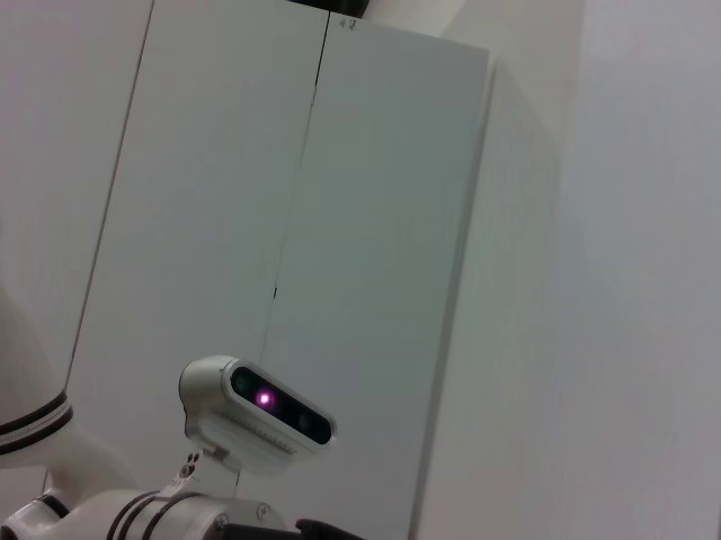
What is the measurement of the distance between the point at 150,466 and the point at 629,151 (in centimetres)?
104.3

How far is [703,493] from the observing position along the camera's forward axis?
65.9 cm

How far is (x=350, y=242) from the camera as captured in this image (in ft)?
4.656

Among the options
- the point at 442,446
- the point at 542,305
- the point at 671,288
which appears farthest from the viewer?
the point at 442,446

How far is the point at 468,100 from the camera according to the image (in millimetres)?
1460

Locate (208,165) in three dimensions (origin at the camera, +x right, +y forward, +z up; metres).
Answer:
(-0.324, 1.394, 0.219)

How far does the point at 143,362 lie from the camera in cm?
136.0

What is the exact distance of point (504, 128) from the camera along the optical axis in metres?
1.338

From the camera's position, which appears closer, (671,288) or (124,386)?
(671,288)

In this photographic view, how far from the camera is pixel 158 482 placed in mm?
1346

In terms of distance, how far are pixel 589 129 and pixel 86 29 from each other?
3.284 feet

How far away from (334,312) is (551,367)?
0.553m

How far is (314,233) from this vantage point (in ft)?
4.633

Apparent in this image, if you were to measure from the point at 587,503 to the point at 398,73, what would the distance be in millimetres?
957

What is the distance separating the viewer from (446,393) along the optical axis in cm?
137.4

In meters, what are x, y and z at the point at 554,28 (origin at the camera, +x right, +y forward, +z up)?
(0.323, 1.190, 0.423)

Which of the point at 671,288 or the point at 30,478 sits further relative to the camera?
the point at 30,478

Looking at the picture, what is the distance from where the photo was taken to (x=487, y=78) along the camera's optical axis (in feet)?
4.794

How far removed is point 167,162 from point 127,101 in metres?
0.142

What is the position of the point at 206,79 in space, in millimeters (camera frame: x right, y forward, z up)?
(-329, 1400, 396)

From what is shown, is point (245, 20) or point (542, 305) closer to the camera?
point (542, 305)

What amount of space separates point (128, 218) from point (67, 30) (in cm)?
39.1

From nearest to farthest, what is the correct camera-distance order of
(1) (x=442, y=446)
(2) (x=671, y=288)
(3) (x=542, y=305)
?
(2) (x=671, y=288) < (3) (x=542, y=305) < (1) (x=442, y=446)
